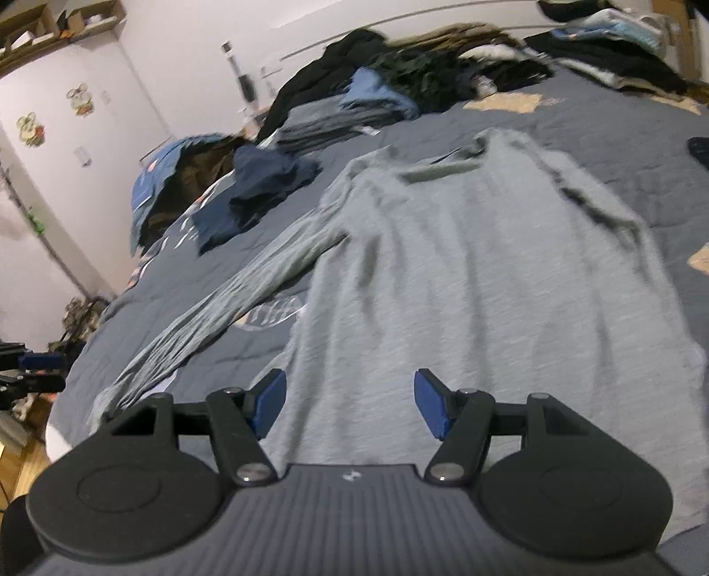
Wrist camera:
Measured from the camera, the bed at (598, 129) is 41.8 centimetres away.
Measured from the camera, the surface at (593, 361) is 18.5 centimetres away.
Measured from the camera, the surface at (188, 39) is 145.2 centimetres away.
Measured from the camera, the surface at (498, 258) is 29.0 centimetres away.
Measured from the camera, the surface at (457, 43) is 104.0 centimetres away.
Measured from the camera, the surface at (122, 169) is 166.8 centimetres away.
